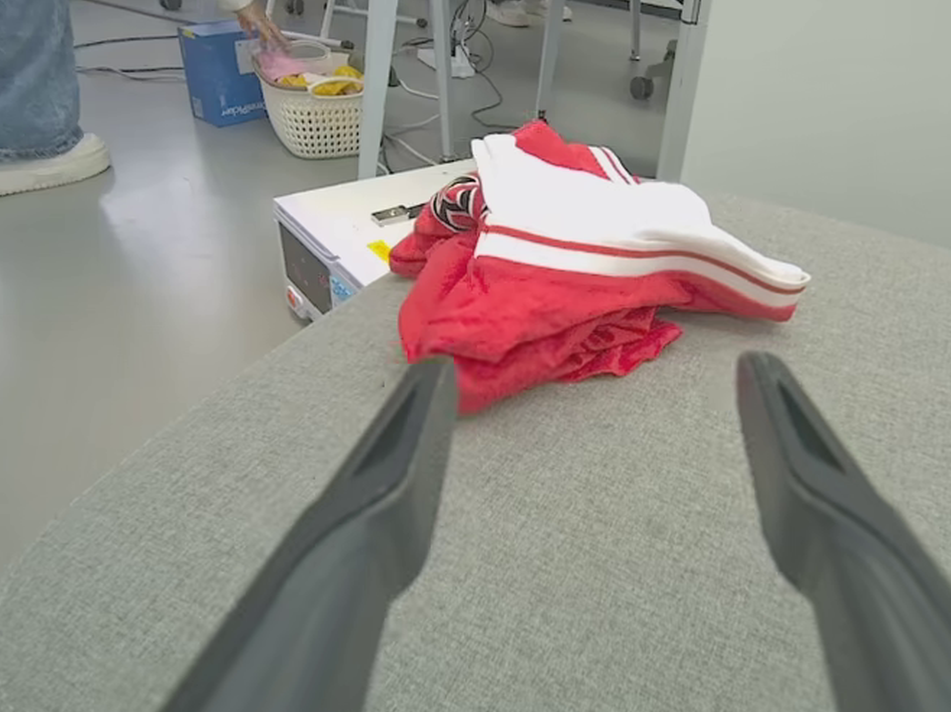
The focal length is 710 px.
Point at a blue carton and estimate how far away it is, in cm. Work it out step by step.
Position in the image: (213, 44)
Opposite edges: (213, 23), (230, 124)
Apparent size = sqrt((230 - 213)^2 + (124 - 23)^2) = 102 px
True size: about 19.0 cm
Depth = focal length * true size / apparent size = 710 * 19.0 / 102 = 132.3 cm
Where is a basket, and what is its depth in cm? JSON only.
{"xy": [315, 119], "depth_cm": 125.3}
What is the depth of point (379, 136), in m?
1.08
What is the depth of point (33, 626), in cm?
21.8
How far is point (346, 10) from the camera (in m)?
2.26
